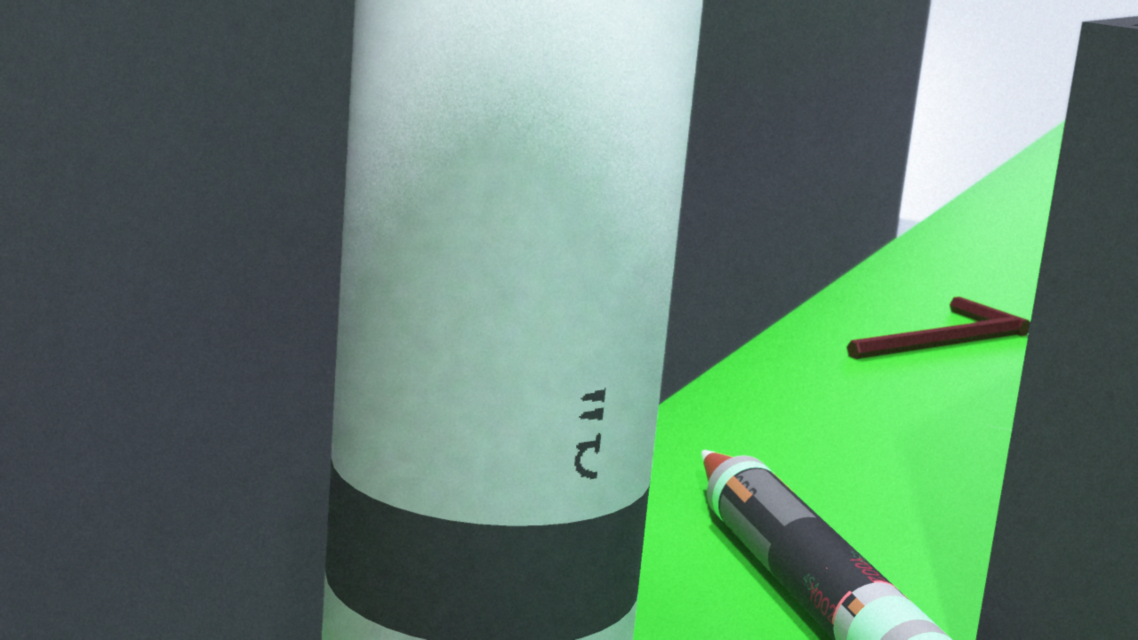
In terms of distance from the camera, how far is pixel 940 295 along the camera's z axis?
22.87 inches

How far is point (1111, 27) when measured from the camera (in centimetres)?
26.0

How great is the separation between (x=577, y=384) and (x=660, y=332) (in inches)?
0.77

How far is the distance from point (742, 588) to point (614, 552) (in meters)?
0.076

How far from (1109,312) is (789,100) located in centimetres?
70.5

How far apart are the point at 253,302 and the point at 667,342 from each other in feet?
1.249

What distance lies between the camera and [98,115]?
16.31 inches

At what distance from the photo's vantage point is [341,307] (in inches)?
10.25

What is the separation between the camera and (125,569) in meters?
0.462

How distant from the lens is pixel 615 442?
10.04 inches

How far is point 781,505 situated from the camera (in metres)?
0.337

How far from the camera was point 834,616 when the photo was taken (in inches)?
11.92

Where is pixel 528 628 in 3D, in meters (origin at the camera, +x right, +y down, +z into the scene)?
(-0.006, 0.048, 0.256)

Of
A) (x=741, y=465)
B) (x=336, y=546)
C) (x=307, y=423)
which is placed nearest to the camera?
(x=336, y=546)

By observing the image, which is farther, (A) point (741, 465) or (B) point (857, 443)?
(B) point (857, 443)

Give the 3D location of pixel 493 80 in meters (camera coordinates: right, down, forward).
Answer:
(-0.011, -0.034, 0.232)
